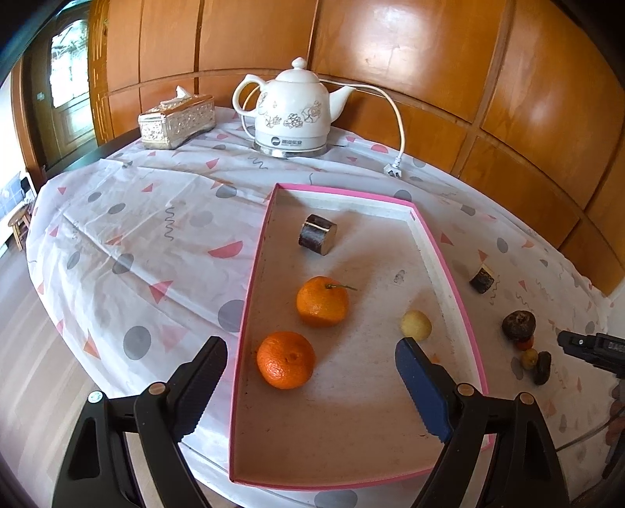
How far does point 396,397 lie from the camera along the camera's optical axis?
0.533 feet

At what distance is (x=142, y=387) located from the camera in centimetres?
14.3

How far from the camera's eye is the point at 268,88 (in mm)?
346

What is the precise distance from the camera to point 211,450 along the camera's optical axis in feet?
0.424

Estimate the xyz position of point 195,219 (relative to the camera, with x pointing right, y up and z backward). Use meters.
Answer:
(-0.145, 0.067, -0.274)

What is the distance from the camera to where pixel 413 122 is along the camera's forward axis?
0.413m

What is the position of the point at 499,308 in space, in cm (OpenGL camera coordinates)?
(25.5, -5.0, -24.9)

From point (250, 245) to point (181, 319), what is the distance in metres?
0.109

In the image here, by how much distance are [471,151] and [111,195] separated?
727mm

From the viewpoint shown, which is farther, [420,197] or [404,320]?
[420,197]

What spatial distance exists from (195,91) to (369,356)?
0.847 meters

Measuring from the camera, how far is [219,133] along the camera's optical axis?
48.3 cm

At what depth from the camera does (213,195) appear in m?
0.309

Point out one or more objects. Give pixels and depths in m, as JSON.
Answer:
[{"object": "small pale yellow round fruit", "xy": [416, 324], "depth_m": 0.186}, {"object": "dark cut cane cylinder", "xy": [317, 233], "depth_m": 0.229}, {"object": "white ceramic floral electric kettle", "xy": [291, 109], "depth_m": 0.350}, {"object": "shallow pink-rimmed cardboard box", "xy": [377, 267], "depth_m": 0.252}, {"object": "ornate gold tissue box", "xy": [176, 121], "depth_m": 0.395}]

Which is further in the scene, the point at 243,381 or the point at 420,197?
the point at 420,197

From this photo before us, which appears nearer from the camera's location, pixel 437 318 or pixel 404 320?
pixel 404 320

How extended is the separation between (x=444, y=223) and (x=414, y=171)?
0.589ft

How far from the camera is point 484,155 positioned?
381 millimetres
